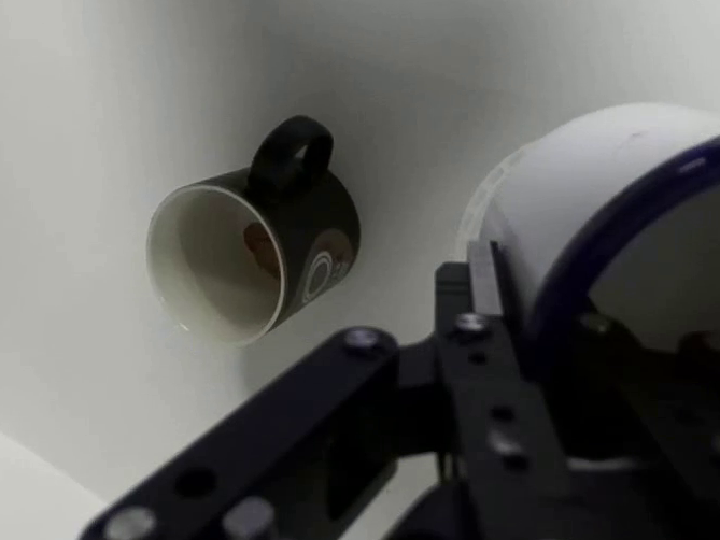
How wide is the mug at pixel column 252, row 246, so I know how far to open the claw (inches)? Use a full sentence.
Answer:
Edge to edge, the mug at pixel column 252, row 246 spans 3.2 inches.
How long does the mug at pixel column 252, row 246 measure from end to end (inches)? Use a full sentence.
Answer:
In the real world, the longest dimension of the mug at pixel column 252, row 246 is about 4.8 inches.
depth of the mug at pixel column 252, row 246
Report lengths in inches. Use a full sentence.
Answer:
The depth of the mug at pixel column 252, row 246 is 18.5 inches.
